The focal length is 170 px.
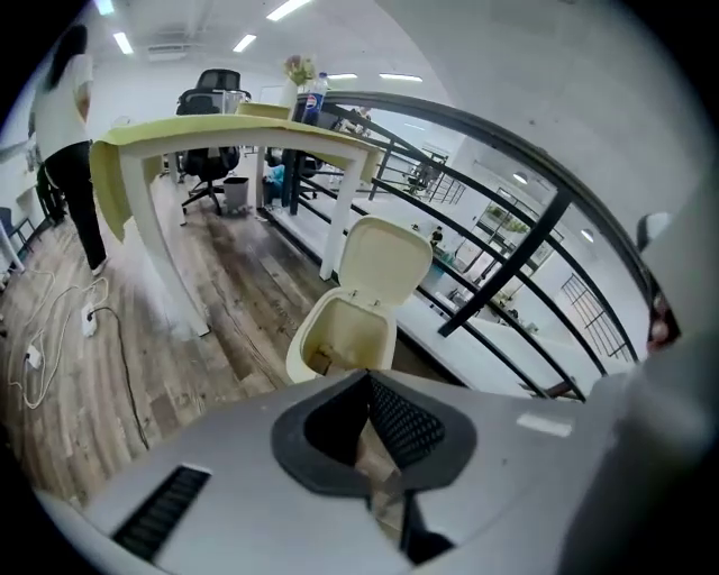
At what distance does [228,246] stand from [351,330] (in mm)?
1063

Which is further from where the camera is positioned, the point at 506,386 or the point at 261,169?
the point at 261,169

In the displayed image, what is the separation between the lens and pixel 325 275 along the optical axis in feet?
3.308

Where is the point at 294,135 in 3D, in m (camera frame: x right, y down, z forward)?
(-0.181, -0.408, 0.349)

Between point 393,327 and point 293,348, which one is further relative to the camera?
point 393,327

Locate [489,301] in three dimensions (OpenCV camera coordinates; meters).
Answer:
(0.563, 0.067, 0.648)

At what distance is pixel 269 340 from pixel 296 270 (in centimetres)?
48.7

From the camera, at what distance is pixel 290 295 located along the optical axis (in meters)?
0.881

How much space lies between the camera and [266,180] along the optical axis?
1230mm

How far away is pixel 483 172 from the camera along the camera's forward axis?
14.982 feet

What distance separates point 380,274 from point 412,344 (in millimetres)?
602

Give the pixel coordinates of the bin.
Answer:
(325, 335)

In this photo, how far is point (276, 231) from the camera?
124.4 cm

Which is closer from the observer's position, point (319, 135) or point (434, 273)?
point (319, 135)

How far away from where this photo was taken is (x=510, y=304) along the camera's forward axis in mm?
5271

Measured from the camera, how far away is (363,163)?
60.2 cm

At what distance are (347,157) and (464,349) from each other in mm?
1107

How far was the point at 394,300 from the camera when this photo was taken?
44.1 cm
